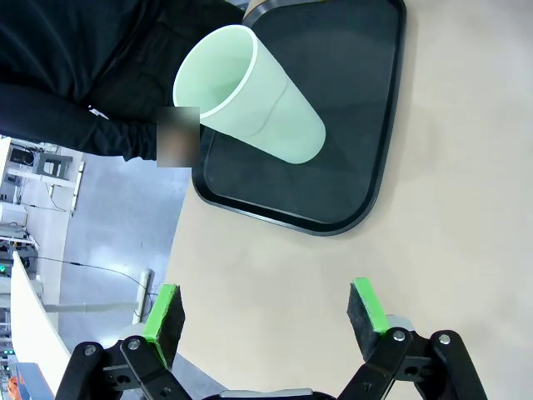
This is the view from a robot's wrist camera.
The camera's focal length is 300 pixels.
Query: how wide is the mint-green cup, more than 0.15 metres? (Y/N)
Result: N
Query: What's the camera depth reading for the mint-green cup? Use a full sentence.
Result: By my estimate, the mint-green cup is 0.211 metres from the camera.
